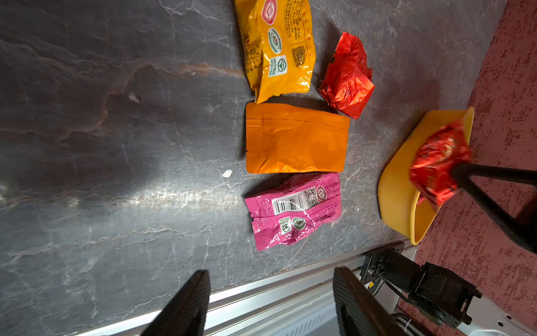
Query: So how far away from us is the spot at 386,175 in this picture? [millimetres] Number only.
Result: 337
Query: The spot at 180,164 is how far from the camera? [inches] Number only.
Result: 5.7
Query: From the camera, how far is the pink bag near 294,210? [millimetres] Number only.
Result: 194
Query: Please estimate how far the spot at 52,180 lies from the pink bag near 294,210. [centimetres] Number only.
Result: 16.7
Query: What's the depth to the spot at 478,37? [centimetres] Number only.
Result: 46.6
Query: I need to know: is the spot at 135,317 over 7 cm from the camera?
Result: Yes
